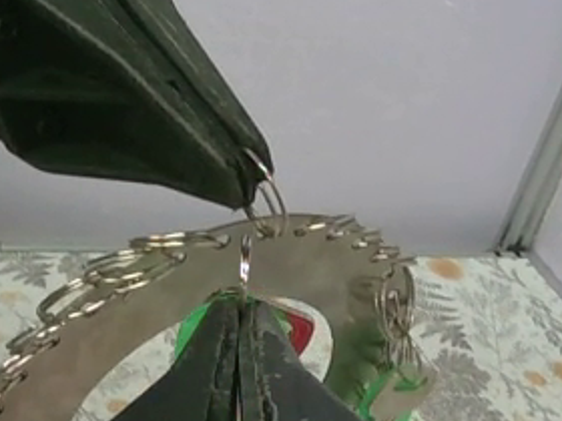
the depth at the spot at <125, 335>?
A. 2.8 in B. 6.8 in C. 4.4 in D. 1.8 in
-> B
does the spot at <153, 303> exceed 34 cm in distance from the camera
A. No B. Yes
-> A
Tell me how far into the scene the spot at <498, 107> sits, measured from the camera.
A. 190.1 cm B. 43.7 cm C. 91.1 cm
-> C
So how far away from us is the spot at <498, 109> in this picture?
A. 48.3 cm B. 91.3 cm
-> B
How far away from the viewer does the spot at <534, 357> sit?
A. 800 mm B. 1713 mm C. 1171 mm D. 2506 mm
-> A
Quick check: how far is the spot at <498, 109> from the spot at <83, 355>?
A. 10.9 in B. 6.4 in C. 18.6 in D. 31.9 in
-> D
